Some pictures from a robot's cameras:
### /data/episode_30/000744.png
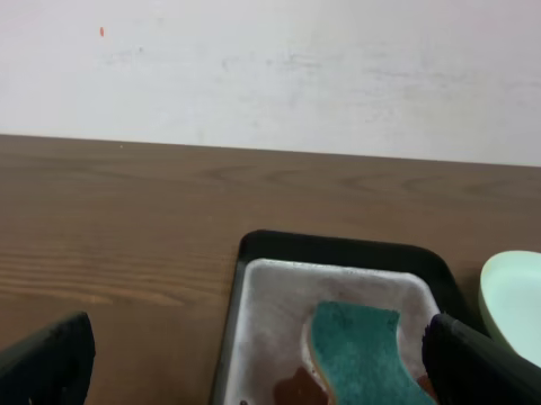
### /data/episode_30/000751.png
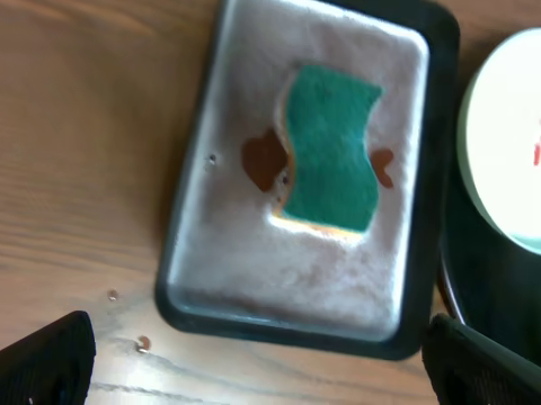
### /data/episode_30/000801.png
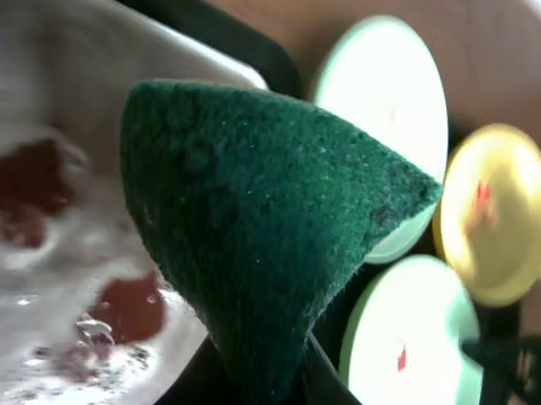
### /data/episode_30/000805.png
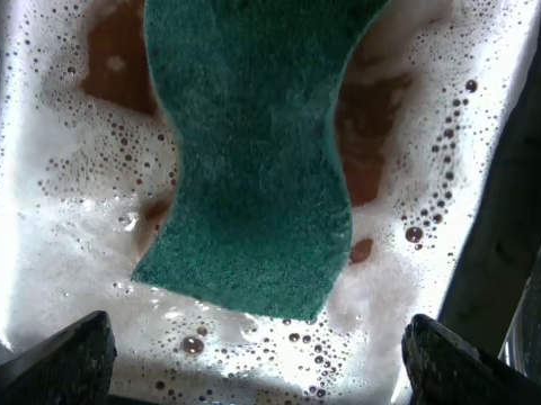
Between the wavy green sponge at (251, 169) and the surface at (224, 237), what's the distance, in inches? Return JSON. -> {"answer_in": 0.9}
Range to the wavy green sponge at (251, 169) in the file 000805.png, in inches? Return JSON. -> {"answer_in": 4.4}
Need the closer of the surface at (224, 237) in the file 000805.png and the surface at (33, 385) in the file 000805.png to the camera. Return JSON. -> {"answer": "surface at (33, 385) in the file 000805.png"}
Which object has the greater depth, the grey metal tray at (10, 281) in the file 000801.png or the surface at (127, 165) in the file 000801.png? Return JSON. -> {"answer": "grey metal tray at (10, 281) in the file 000801.png"}
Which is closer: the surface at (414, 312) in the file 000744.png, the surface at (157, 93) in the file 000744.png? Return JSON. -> {"answer": "surface at (414, 312) in the file 000744.png"}
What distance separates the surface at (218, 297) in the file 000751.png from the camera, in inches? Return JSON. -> {"answer_in": 10.0}
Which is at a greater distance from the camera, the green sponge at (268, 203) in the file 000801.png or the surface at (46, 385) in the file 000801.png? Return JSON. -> {"answer": "surface at (46, 385) in the file 000801.png"}
